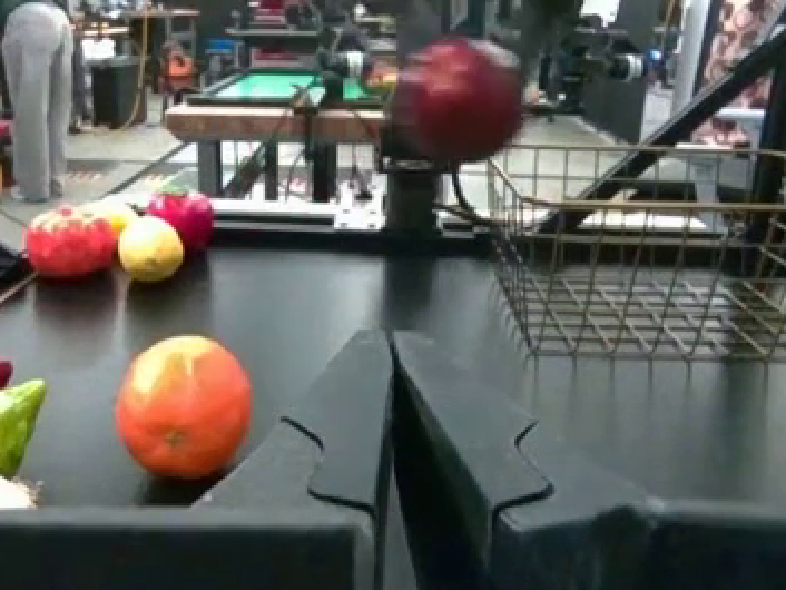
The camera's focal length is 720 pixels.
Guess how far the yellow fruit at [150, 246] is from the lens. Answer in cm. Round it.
65 cm
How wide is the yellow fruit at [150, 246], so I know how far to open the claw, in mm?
60 mm
